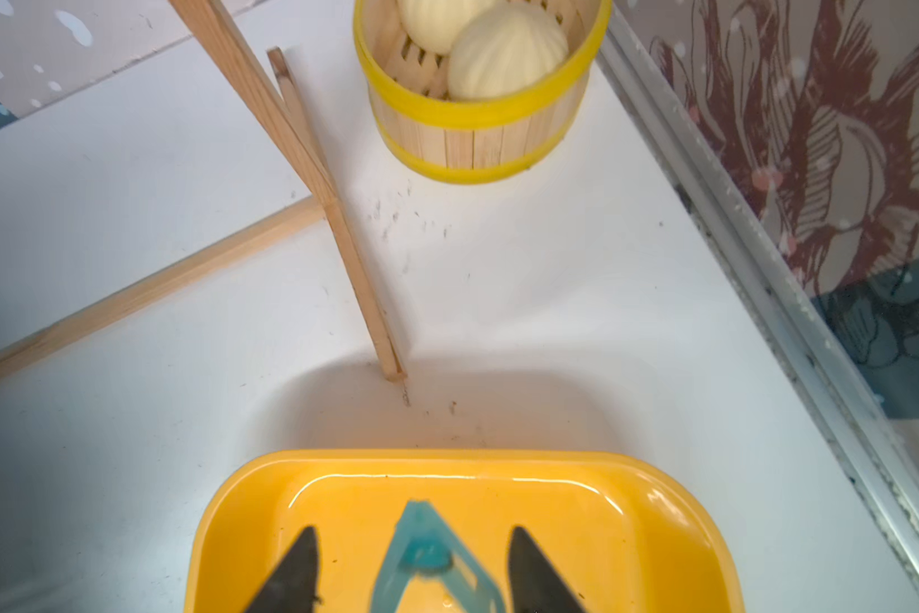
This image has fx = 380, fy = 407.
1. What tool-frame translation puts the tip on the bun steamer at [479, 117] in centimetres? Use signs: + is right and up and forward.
+4.1, +9.4, +19.3
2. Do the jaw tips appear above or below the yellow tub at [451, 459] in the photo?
Below
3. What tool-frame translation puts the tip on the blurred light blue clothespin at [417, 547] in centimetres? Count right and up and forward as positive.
+0.4, -12.3, +8.7
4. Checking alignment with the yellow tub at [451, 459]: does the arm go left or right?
right
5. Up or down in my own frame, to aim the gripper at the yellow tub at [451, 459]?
down
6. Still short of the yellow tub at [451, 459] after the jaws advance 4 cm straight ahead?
Yes
